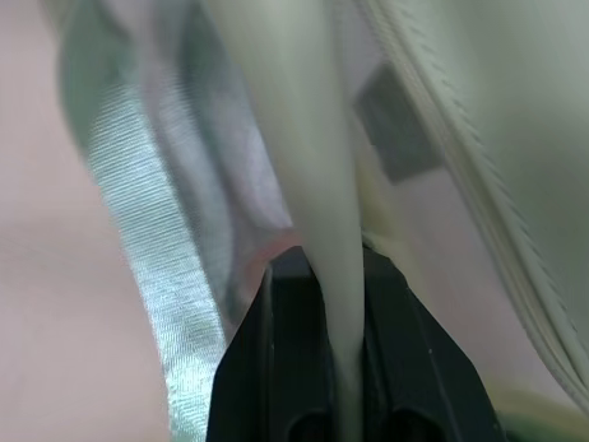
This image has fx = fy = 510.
What's the camera depth reading for pixel (436,375)?
(A) 6.4 cm (B) 3.7 cm
A

Is distance camera to pixel (455,363) smaller than 3.1 cm?
(A) Yes (B) No
B

I'd like the distance from the camera to pixel (394,371).
(A) 6.3 cm (B) 10.5 cm (C) 2.3 cm (D) 3.8 cm
A

Depth of pixel (416,380) from the viewer?
(A) 2.9 cm (B) 6.3 cm
B

I want to know how far pixel (437,344) is from the camera.
(A) 32.1 cm (B) 14.8 cm (C) 3.1 cm (D) 6.8 cm
D

i need the depth for pixel (258,330)
(A) 7.0 cm (B) 13.5 cm (C) 3.6 cm
A

